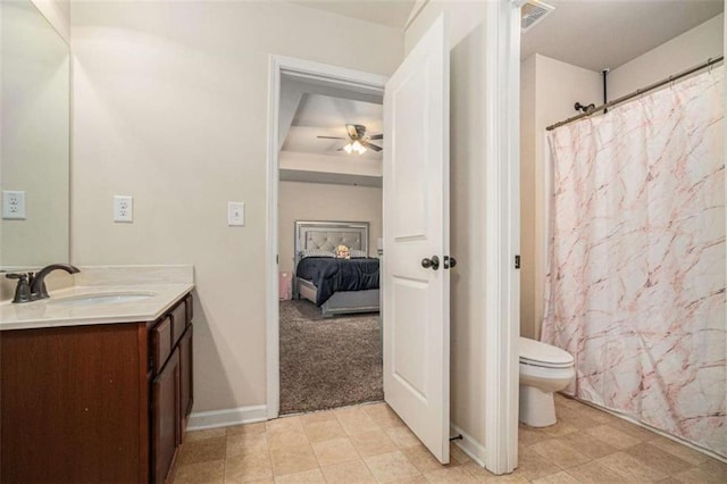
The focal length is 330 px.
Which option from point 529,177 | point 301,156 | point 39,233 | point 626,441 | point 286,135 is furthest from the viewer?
point 301,156

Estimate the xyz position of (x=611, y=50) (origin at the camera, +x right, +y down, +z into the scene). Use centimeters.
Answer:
(177, -137, 238)

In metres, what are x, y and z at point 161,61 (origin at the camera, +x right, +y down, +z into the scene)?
(-1.06, -0.94, 1.75)

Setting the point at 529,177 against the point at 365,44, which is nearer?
the point at 365,44

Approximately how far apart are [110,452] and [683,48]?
359 centimetres

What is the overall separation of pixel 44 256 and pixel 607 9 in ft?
10.6

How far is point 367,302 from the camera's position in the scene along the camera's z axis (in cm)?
470

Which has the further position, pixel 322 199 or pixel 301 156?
pixel 322 199

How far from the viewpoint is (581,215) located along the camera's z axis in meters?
2.25

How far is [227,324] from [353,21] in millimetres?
1974

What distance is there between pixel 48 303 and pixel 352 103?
3.19 meters

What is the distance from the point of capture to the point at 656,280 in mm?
1852

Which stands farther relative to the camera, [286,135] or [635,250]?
[286,135]

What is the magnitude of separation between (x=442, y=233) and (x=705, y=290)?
4.60 feet

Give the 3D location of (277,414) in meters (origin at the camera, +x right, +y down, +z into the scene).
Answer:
(-0.49, 0.98, 1.90)

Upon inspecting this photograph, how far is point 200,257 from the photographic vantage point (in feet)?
5.90

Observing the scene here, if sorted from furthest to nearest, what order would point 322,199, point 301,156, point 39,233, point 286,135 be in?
point 322,199 > point 301,156 > point 286,135 > point 39,233

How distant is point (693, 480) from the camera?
4.59 ft

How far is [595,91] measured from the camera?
2.69m

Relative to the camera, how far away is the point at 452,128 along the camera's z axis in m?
1.70

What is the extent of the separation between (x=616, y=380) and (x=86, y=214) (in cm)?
305

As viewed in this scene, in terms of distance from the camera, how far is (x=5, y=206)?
122cm

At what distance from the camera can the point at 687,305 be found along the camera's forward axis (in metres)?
1.72
